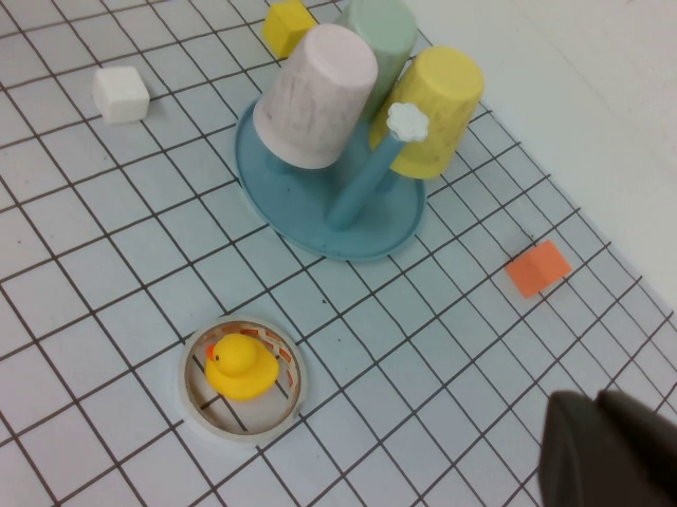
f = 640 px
Query: Point to any cup, then give the depth in centimeters.
Result: (434, 111), 48.7 centimeters
Query: What distance is pixel (200, 150) from the camera at?
Result: around 54.3 centimeters
Query: Where in the image can you see the toy duck?
Result: (241, 365)
